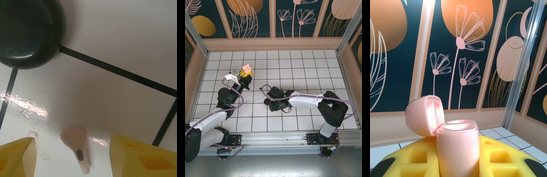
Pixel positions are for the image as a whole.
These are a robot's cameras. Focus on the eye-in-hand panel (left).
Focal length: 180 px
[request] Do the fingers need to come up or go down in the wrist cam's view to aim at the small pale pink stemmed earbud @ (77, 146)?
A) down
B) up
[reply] A) down
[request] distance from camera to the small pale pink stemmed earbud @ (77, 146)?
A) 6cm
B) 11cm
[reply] B) 11cm
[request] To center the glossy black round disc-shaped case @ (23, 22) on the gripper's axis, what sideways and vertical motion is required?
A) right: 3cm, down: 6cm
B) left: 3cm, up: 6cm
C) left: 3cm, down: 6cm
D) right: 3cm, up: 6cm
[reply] B) left: 3cm, up: 6cm
